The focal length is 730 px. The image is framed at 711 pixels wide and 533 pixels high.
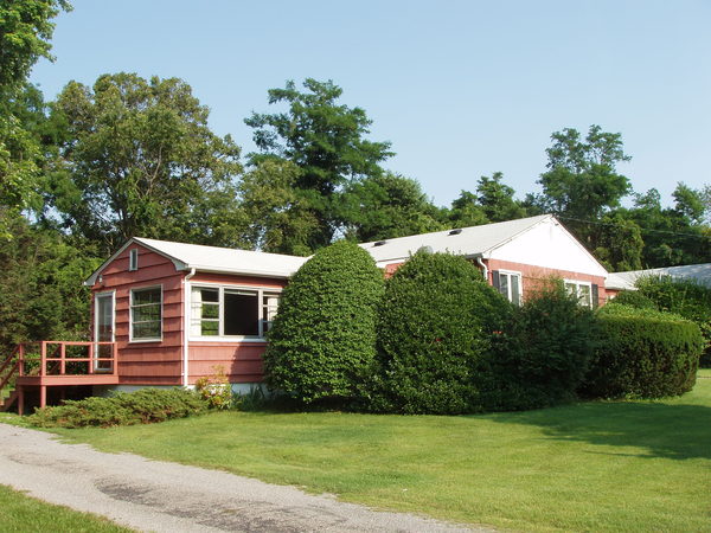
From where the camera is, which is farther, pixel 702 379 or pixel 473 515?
pixel 702 379

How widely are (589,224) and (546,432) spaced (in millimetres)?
49372

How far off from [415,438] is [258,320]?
317 inches

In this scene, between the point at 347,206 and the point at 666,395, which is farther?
the point at 347,206

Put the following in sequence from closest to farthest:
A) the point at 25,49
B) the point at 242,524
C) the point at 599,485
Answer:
the point at 242,524, the point at 599,485, the point at 25,49

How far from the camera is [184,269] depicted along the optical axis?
57.7 feet

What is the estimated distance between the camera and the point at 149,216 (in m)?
37.3

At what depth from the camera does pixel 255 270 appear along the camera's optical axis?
61.0 feet

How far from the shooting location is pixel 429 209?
5016 cm

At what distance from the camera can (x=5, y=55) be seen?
20.3m

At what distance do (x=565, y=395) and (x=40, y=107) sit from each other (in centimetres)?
3424

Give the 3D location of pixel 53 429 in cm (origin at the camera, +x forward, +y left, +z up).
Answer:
(1483, 611, -330)

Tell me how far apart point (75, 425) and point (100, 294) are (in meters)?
6.20

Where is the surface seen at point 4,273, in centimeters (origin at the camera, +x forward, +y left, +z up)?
(2903, 1395, -26)

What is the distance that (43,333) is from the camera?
29000mm

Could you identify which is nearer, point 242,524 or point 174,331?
point 242,524

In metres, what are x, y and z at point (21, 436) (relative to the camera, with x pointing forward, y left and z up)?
(13.74, 6.27, -3.20)

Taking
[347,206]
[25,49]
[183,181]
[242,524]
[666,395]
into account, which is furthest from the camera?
[347,206]

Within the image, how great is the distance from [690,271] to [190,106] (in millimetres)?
28990

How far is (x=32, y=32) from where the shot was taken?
20.2 m

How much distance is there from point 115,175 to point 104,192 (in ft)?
4.85

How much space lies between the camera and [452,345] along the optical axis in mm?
15250

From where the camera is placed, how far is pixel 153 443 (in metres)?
12.2
